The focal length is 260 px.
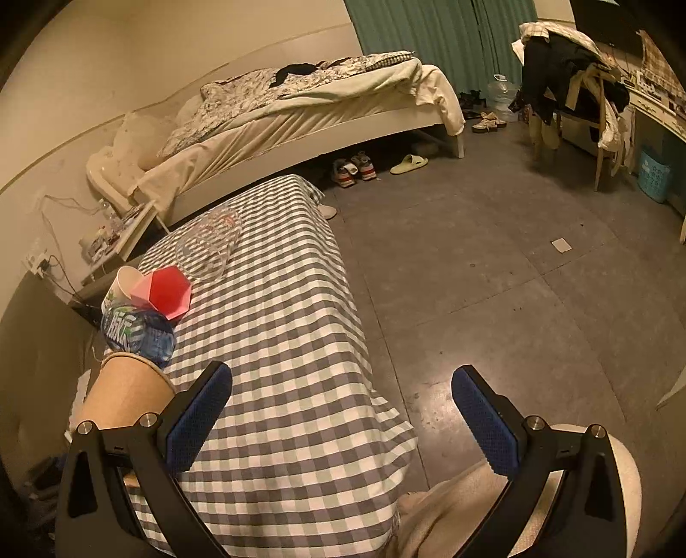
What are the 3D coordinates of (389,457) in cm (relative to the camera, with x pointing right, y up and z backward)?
(3.1, -11.2, -14.9)

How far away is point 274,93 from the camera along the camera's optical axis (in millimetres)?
1083

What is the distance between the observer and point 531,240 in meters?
0.843

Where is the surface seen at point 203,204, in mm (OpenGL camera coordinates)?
(-783, 475, -1286)

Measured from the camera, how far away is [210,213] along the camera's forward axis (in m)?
0.471

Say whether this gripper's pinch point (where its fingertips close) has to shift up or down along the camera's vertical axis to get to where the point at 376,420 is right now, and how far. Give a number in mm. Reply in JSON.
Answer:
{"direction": "down", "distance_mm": 57}

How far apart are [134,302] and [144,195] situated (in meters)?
1.372

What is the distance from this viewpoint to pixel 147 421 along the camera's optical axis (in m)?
0.059

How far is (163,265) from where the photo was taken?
402 mm

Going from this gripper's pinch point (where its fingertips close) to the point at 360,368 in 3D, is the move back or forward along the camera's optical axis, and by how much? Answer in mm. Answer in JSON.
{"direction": "forward", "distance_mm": 73}

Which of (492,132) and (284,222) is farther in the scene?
(492,132)

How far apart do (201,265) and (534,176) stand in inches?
63.43

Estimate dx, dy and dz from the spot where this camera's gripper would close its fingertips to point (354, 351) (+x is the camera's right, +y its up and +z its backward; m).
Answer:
(0.009, -0.014, -0.084)

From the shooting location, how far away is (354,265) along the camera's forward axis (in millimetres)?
1023

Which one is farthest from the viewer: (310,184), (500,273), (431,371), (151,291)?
(500,273)

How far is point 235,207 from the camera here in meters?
0.448

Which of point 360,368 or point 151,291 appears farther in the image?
point 151,291

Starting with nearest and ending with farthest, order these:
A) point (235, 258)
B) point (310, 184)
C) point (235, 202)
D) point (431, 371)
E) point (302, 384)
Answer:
point (302, 384)
point (235, 258)
point (235, 202)
point (310, 184)
point (431, 371)

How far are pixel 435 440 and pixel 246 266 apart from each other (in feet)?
1.916

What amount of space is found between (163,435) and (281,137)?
1386 millimetres

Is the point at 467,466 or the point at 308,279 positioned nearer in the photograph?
the point at 308,279

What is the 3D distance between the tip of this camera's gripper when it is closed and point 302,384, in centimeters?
7.9

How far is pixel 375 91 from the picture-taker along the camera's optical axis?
1.035 metres

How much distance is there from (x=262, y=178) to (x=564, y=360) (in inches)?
60.82

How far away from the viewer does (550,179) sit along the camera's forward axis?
3.466 ft

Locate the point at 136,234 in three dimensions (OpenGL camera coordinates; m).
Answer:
(-0.984, 0.263, -0.960)

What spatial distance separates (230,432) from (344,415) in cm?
9.6
